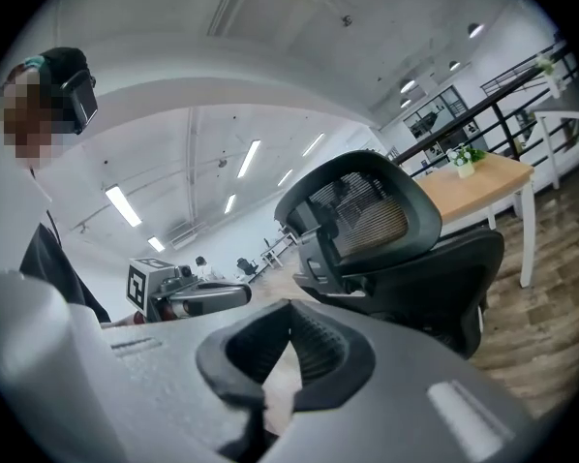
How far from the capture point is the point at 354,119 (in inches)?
111.49

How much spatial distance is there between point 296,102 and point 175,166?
2.76 meters

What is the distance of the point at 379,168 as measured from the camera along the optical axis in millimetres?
176

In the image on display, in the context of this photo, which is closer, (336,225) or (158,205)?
(336,225)

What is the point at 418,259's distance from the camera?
153mm

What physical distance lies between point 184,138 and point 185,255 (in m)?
4.28

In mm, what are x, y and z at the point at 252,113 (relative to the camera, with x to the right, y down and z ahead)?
(-907, -2833, 2897)

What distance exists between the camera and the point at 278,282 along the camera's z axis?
390.2 centimetres

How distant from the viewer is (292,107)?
1.36 metres

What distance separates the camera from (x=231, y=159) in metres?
4.00

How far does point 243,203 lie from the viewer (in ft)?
21.65

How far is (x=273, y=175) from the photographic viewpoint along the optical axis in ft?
22.14

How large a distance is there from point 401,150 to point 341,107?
6.18 m

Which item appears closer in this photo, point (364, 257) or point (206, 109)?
point (364, 257)

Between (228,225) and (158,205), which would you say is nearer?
(158,205)

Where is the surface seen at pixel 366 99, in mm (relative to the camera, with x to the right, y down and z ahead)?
(2885, -4952, 3944)

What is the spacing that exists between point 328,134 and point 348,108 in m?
4.27

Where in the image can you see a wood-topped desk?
[478, 185]
